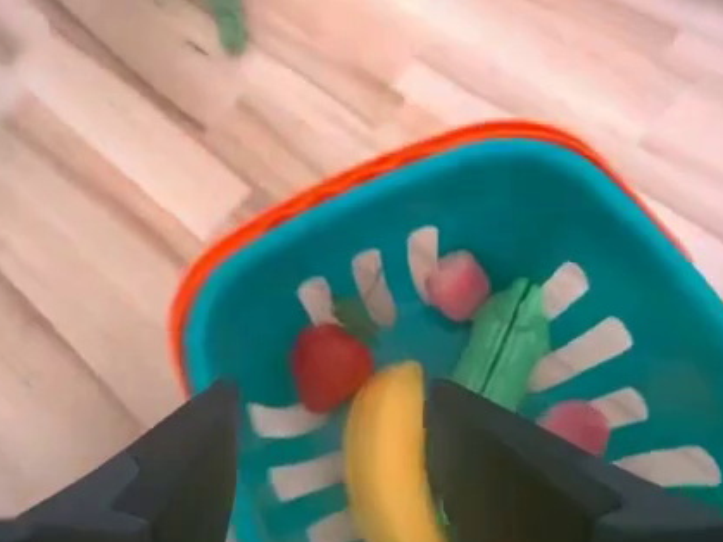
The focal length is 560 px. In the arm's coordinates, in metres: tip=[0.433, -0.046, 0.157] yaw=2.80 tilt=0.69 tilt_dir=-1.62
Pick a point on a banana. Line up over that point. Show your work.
Banana: pixel (392, 506)
Going straight down, the gripper lands at: (388, 436)
Gap right in the picture ≈ 0.000 m
Gap up in the picture ≈ -0.028 m
Picture right, in the arm's axes = (cos(yaw), sin(yaw)) = (cos(2.80), sin(2.80)) = (-0.942, 0.335)
Picture up, in the arm's axes = (-sin(yaw), cos(yaw)) = (-0.335, -0.942)
Move = gap right × picture right + gap up × picture up = 0.000 × (-0.942, 0.335) + (-0.028) × (-0.335, -0.942) = (0.009, 0.026) m
New position = tip + move = (0.433, -0.046) + (0.009, 0.026) = (0.442, -0.020) m
Length of the move = √(0.009² + 0.026²) = 0.028 m
Lined up before the move (within 0.02 m)? 0.028 ≥ 0.02, so no
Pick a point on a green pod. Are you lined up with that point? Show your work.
Green pod: pixel (508, 340)
Going straight down, the gripper lands at: (388, 436)
Gap right in the picture ≈ 0.053 m
Gap up in the picture ≈ 0.040 m
Picture right, in the arm's axes = (cos(yaw), sin(yaw)) = (cos(2.80), sin(2.80)) = (-0.942, 0.335)
Picture up, in the arm's axes = (-sin(yaw), cos(yaw)) = (-0.335, -0.942)
Move = gap right × picture right + gap up × picture up = 0.053 × (-0.942, 0.335) + 0.040 × (-0.335, -0.942) = (-0.063, -0.020) m
New position = tip + move = (0.433, -0.046) + (-0.063, -0.020) = (0.370, -0.066) m
Length of the move = √((-0.063)² + (-0.020)²) = 0.066 m
Lined up (within 0.02 m)? 0.066 ≥ 0.02, so no
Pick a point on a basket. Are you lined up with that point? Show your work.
Basket: pixel (501, 190)
Going straight down, the gripper lands at: (388, 436)
Gap right in the picture ≈ 0.049 m
Gap up in the picture ≈ 0.088 m
Picture right, in the arm's axes = (cos(yaw), sin(yaw)) = (cos(2.80), sin(2.80)) = (-0.942, 0.335)
Picture up, in the arm's axes = (-sin(yaw), cos(yaw)) = (-0.335, -0.942)
Move = gap right × picture right + gap up × picture up = 0.049 × (-0.942, 0.335) + 0.088 × (-0.335, -0.942) = (-0.076, -0.066) m
New position = tip + move = (0.433, -0.046) + (-0.076, -0.066) = (0.357, -0.112) m
Length of the move = √((-0.076)² + (-0.066)²) = 0.101 m
Lined up (within 0.02 m)? 0.101 ≥ 0.02, so no
